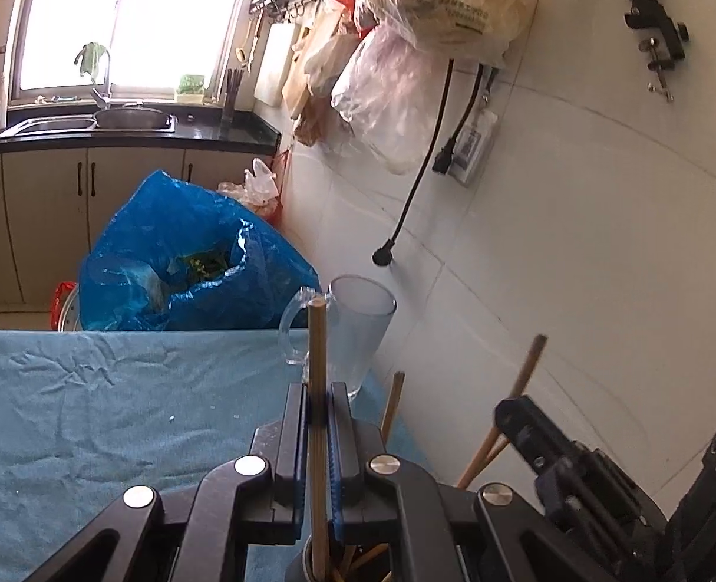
**Question:** For my depth test, please say which of the white tiled wall near 587,260 and the large blue plastic bag near 180,260 is the farther object.
**Answer:** large blue plastic bag

**Question:** Guess how far pixel 603,228 is from the lens. I need it in inches. A rough figure will do. Digits only.
**Answer:** 13

**Question:** Camera distance of the blue cloth-covered table near 27,407 (inches)? A rough figure will do. Digits only.
**Answer:** 10

**Question:** dist the large blue plastic bag near 180,260 to the blue cloth-covered table near 27,407 (inches)? A rough figure will do. Digits only.
**Answer:** 18

